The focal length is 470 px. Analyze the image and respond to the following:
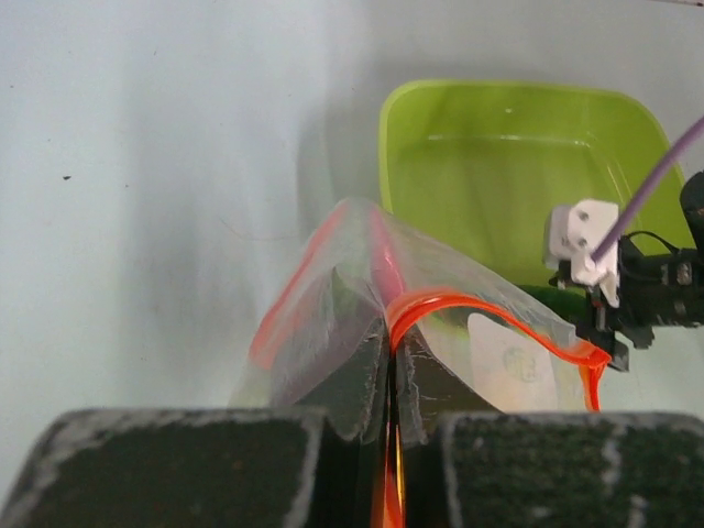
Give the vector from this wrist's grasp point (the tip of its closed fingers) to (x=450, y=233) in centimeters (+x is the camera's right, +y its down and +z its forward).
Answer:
(9.8, -5.3, 37.7)

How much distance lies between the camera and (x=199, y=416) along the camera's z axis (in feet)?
0.116

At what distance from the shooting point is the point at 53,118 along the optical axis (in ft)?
1.626

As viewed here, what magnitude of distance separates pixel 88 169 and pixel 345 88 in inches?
11.24

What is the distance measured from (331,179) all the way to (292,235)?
0.260 feet

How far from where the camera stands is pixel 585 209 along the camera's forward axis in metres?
0.311

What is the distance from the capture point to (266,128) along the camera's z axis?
53.1cm

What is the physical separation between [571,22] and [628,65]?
0.106m

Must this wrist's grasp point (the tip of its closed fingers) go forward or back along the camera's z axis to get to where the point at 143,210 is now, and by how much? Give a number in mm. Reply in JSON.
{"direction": "forward", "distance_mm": 332}

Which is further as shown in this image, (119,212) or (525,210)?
(525,210)

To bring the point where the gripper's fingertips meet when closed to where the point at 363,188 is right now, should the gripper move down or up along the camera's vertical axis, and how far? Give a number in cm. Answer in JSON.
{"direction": "up", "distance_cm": 10.3}

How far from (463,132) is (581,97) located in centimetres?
14.5

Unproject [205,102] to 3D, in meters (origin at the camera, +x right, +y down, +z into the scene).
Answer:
(-0.157, -0.174, 0.528)

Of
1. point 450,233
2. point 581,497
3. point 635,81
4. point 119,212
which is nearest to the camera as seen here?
point 581,497

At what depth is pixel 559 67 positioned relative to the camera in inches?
24.94

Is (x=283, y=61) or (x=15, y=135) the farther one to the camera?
(x=283, y=61)

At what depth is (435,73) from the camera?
0.594 meters

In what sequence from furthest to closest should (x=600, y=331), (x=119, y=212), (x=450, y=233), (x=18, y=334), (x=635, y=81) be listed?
(x=635, y=81) > (x=450, y=233) > (x=119, y=212) > (x=18, y=334) > (x=600, y=331)

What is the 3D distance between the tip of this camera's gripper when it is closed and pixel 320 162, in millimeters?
404

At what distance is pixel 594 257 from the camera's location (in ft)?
0.981

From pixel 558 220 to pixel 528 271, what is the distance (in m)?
0.219

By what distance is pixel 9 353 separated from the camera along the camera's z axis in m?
0.423

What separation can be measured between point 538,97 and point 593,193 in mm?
146

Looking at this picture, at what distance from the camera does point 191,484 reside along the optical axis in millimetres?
32

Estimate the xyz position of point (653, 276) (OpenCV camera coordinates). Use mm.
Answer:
(225, 9, 330)

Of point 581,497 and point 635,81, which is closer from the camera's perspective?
point 581,497

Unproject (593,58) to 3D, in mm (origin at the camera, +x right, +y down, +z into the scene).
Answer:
(349, -297, 649)
